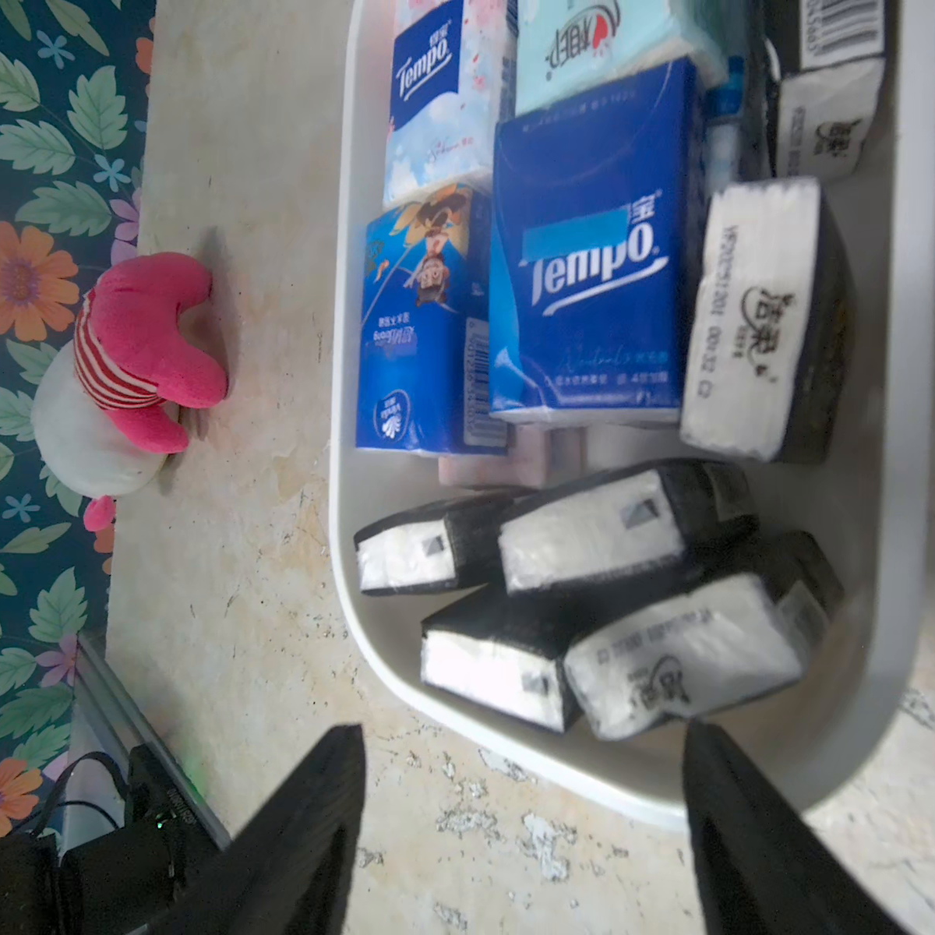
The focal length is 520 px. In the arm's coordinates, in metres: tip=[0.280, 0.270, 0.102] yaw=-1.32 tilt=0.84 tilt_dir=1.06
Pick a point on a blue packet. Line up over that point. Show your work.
Blue packet: at (424, 326)
Spot straight below the gripper: (577, 713)
Offset right in the picture ≈ -0.051 m
Offset up in the picture ≈ 0.091 m
Picture right, in the arm's axes = (cos(yaw), sin(yaw)) = (cos(-1.32), sin(-1.32)) = (0.248, -0.969)
Picture up, in the arm's axes = (-sin(yaw), cos(yaw)) = (0.969, 0.248)
Move = offset right × picture right + offset up × picture up = -0.051 × (0.248, -0.969) + 0.091 × (0.969, 0.248) = (0.076, 0.072) m
Target = tip + move = (0.280, 0.270) + (0.076, 0.072) = (0.356, 0.342) m
Distance to move = √(0.076² + 0.072²) = 0.105 m
Lined up already (within 0.02 m)? 0.105 ≥ 0.02, so no
